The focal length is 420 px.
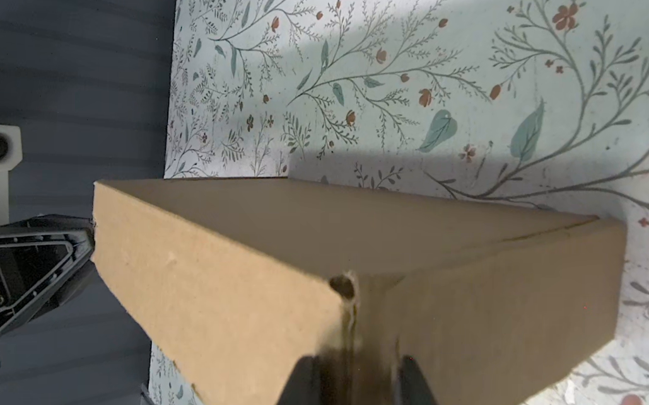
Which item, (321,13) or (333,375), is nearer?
(333,375)

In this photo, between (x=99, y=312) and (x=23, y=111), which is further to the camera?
(x=99, y=312)

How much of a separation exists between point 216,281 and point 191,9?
0.600 m

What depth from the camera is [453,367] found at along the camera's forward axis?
0.115m

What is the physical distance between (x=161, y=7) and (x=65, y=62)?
0.560ft

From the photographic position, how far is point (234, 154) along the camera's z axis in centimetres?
50.5

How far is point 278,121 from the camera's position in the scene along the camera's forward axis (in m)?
0.428

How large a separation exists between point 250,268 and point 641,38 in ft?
0.628

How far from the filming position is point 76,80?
660 mm

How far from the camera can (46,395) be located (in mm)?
684

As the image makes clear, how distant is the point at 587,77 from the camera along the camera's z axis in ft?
0.636

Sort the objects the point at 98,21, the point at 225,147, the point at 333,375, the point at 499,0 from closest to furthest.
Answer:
the point at 333,375 < the point at 499,0 < the point at 225,147 < the point at 98,21

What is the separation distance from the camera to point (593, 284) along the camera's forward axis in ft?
0.548

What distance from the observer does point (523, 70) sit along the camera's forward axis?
0.220m

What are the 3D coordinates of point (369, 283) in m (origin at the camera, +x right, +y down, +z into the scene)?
(0.010, 0.016, 0.094)

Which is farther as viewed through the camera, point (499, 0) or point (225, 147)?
point (225, 147)

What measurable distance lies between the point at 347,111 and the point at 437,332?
256 millimetres

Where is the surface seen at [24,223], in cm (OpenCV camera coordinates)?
(-22.1, 1.1, 34.0)

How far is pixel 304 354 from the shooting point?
0.343 feet

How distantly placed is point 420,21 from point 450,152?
3.57 inches

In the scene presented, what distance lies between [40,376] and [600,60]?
776mm

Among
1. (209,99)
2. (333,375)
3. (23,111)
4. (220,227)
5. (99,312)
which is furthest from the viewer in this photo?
(99,312)

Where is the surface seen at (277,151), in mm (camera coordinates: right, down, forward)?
(-46, -51, 430)
